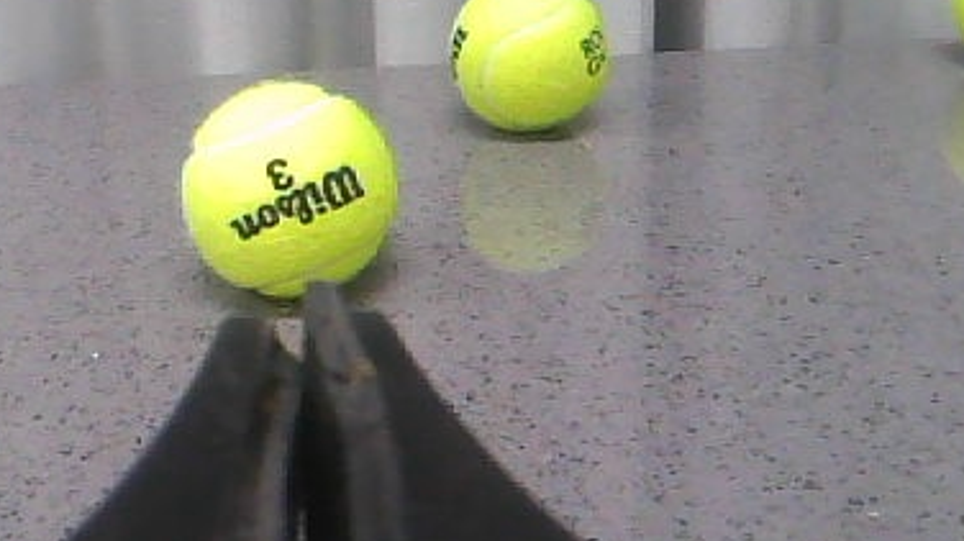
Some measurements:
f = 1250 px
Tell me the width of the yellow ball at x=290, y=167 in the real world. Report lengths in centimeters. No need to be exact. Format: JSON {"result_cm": 6}
